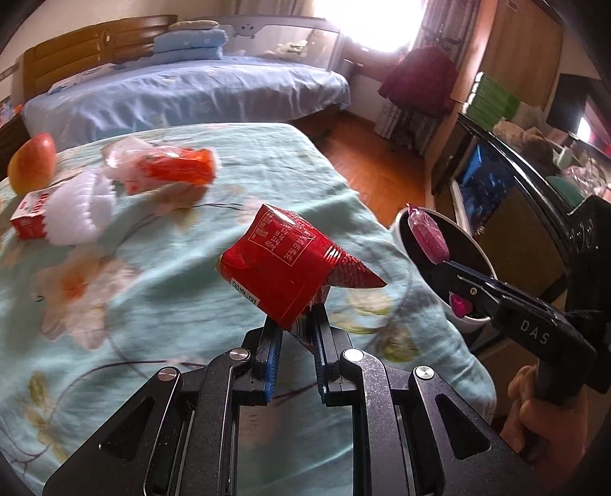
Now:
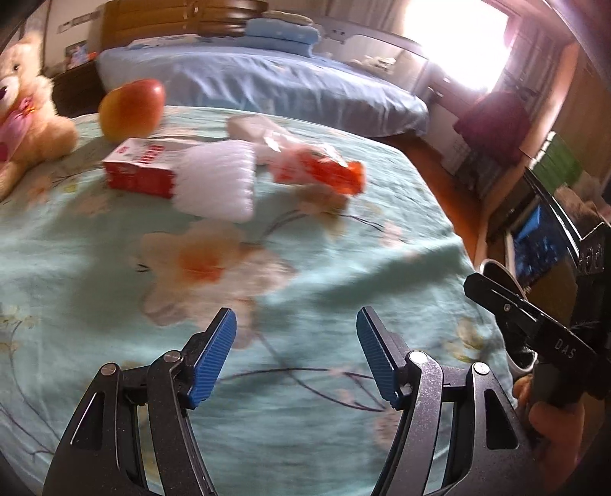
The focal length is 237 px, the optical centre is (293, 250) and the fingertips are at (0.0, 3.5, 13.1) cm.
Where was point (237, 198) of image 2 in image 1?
[81, 221]
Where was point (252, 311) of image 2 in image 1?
[105, 315]
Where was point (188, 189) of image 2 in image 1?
[52, 226]
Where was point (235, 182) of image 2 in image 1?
[77, 208]
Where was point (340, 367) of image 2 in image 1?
[176, 357]
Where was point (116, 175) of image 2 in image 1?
[21, 228]
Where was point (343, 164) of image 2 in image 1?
[184, 157]
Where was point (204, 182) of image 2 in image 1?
[60, 216]
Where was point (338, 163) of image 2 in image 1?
[177, 158]
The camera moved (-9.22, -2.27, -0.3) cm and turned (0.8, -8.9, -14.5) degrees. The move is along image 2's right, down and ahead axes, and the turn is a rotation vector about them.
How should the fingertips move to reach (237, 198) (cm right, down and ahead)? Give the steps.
In image 1: (81, 221)
Lens distortion: too large to triangulate
Depth ≈ 14.8 cm
Right of the camera ≈ -3.7 cm
Down from the camera ≈ -3.4 cm
From the fingertips = (right, down, depth) - fingertips = (-3.7, -3.4, 14.8) - (0.0, 3.5, 13.1) = (-3.7, -6.9, 1.7) cm
Between the fingers? no
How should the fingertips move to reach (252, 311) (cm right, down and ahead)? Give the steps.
In image 1: (105, 315)
Lens distortion: too large to triangulate
Depth ≈ 14.0 cm
Right of the camera = (x - centre x) × depth / focal length = (252 - 293) × 14.0 / 237 = -2.4 cm
Down from the camera = (y - centre y) × depth / focal length = (311 - 250) × 14.0 / 237 = 3.6 cm
From the fingertips = (right, down, depth) - fingertips = (-2.4, 3.6, 14.0) - (0.0, 3.5, 13.1) = (-2.4, 0.1, 0.9) cm
Between the fingers? maybe
